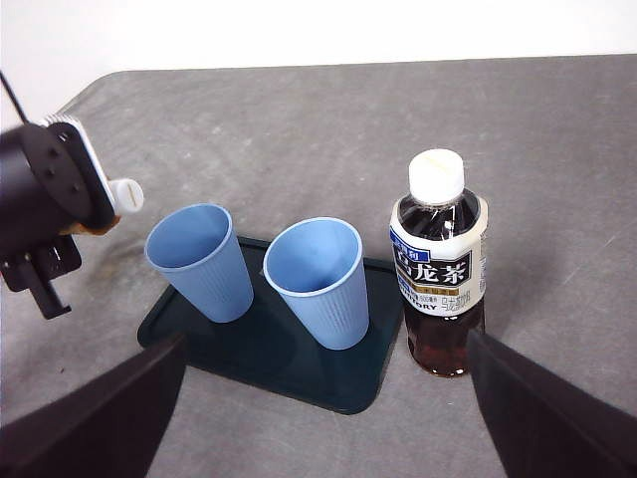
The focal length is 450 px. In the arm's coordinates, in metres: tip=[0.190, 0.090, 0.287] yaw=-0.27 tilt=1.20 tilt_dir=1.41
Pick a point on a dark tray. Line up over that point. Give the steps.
Dark tray: pixel (264, 351)
Spot straight below the gripper: below the picture
Offset right in the picture ~ -0.130 m
Offset up in the picture ~ 0.169 m
Picture right, in the arm's axes = (cos(yaw), sin(yaw)) = (cos(-0.27), sin(-0.27)) = (0.964, -0.267)
Picture up, in the arm's axes = (-sin(yaw), cos(yaw)) = (0.267, 0.964)
Move = offset right * picture right + offset up * picture up = -0.130 * (0.964, -0.267) + 0.169 * (0.267, 0.964) = (-0.080, 0.198) m
New position = tip + move = (0.190, 0.090) + (-0.080, 0.198) = (0.110, 0.288) m
Length of the move = sqrt((-0.080)**2 + 0.198**2) = 0.214 m
Lined up before moving (within 0.02 m)? 0.214 >= 0.02, so no
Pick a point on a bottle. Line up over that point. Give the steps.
Bottle: pixel (439, 221)
Spot straight below the gripper: below the picture
Offset right in the picture ~ 0.045 m
Offset up in the picture ~ 0.129 m
Picture right, in the arm's axes = (cos(yaw), sin(yaw)) = (cos(-0.27), sin(-0.27)) = (0.964, -0.267)
Picture up, in the arm's axes = (-sin(yaw), cos(yaw)) = (0.267, 0.964)
Move = offset right * picture right + offset up * picture up = 0.045 * (0.964, -0.267) + 0.129 * (0.267, 0.964) = (0.078, 0.112) m
New position = tip + move = (0.190, 0.090) + (0.078, 0.112) = (0.268, 0.202) m
Length of the move = sqrt(0.078**2 + 0.112**2) = 0.136 m
Lined up before moving (within 0.02 m)? 0.136 >= 0.02, so no
